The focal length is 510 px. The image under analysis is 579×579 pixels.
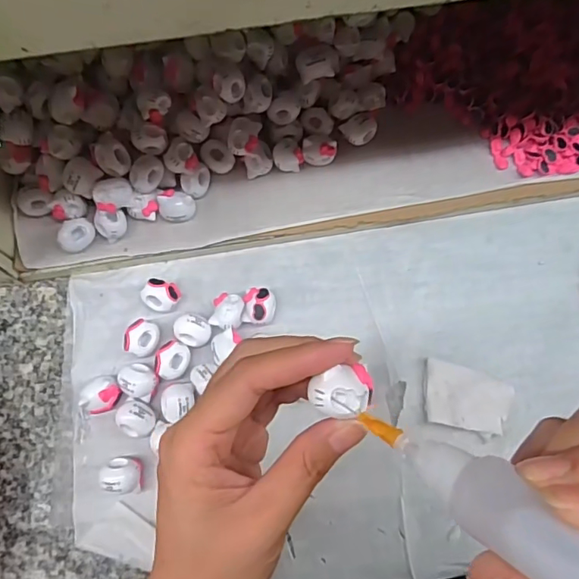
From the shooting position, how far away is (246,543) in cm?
18.1

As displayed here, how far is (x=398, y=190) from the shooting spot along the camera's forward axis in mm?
382

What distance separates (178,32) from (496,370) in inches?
11.56

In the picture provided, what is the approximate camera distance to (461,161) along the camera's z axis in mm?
388

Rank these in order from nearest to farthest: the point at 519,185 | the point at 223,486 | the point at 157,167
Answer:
the point at 223,486 → the point at 157,167 → the point at 519,185

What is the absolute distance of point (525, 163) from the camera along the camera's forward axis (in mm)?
383

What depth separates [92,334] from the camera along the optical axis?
35.5 cm

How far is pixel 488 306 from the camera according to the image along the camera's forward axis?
1.206 feet

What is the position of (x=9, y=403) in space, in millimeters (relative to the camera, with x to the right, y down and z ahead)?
(-190, 77, 346)

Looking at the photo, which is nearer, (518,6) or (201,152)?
(201,152)

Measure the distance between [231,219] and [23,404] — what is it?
0.625 feet

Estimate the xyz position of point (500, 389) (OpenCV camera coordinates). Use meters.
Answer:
(0.144, 0.068, 0.348)

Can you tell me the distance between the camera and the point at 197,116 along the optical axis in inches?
13.68

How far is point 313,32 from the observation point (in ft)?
1.18

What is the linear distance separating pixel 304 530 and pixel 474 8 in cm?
41.4

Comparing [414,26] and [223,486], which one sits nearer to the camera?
[223,486]

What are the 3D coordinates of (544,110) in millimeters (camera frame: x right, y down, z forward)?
(195, -137, 390)

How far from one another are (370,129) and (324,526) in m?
0.28

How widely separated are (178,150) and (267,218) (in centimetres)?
7.8

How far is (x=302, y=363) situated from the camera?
0.18m

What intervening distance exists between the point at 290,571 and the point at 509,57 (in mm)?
411

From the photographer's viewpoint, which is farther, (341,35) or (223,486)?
(341,35)

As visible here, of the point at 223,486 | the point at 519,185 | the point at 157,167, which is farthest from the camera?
the point at 519,185
